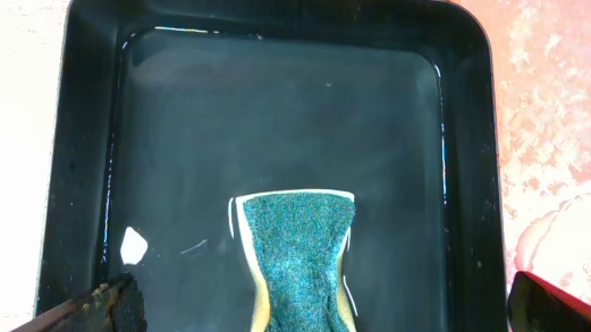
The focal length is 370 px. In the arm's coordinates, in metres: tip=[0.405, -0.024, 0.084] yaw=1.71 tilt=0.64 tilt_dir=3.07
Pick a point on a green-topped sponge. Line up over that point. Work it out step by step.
Green-topped sponge: at (302, 281)
Spot straight below the gripper: (300, 266)
Gap right in the image ≈ 0.000 m
Gap up in the image ≈ -0.006 m
Image right, in the arm's axes = (cos(yaw), sin(yaw)) = (cos(1.71), sin(1.71)) = (-0.139, 0.990)
Image up, in the arm's axes = (-sin(yaw), cos(yaw)) = (-0.990, -0.139)
Move = gap right × image right + gap up × image up = 0.000 × (-0.139, 0.990) + (-0.006) × (-0.990, -0.139) = (0.006, 0.001) m
New position = tip + move = (0.405, -0.024) + (0.006, 0.001) = (0.411, -0.023) m
Length of the move = √(0.006² + 0.001²) = 0.006 m
Already lined up (within 0.02 m)? 0.006 < 0.02, so yes
